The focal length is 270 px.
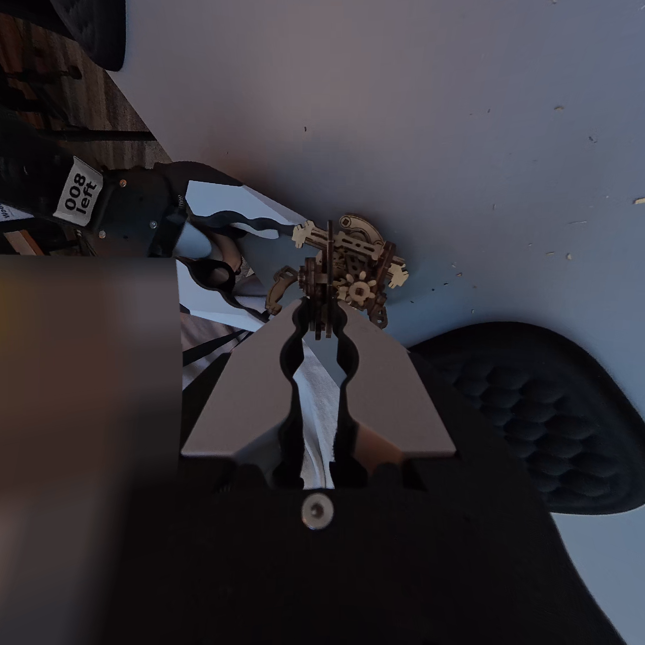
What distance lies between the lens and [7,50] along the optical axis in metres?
2.026

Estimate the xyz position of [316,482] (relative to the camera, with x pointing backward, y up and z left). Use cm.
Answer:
(-29.9, -17.6, 0.7)

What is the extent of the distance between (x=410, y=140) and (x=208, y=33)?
0.572 feet

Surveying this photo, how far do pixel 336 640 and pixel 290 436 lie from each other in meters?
0.039

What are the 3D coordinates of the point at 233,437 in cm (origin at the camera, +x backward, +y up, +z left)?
(-6.7, -2.9, 2.2)

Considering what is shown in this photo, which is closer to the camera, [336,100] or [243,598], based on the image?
[243,598]

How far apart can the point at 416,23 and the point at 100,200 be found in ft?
0.722

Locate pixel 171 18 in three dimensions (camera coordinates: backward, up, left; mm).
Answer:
(-207, 232, 115)

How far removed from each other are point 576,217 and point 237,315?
0.595 feet

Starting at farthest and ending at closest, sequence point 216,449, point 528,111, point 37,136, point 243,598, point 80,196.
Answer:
1. point 80,196
2. point 37,136
3. point 528,111
4. point 216,449
5. point 243,598

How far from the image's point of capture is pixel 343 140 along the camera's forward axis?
6.54 inches

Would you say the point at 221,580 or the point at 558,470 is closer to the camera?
the point at 221,580

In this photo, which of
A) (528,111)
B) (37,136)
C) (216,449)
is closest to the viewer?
(216,449)

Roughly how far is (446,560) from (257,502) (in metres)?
0.033

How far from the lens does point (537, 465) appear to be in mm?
158

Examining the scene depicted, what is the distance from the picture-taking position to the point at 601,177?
0.354ft

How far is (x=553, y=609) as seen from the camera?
3.9 centimetres

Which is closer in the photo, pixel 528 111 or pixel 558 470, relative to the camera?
pixel 528 111

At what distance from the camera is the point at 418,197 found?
0.154 metres

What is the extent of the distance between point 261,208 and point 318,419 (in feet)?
0.759

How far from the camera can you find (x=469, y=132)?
127 millimetres

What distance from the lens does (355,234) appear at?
164 millimetres

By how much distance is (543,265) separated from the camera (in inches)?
5.18
